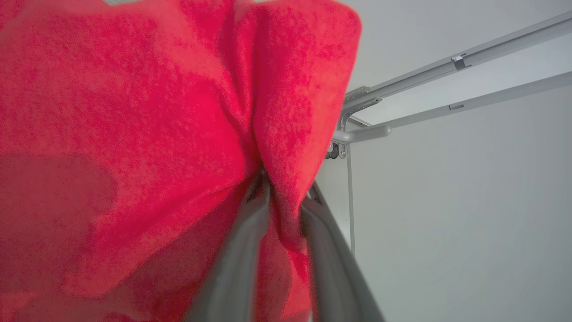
(1) From the viewpoint of this shot, is the spot at column 413, row 176 under 20 centimetres away? True or false?
Solution: False
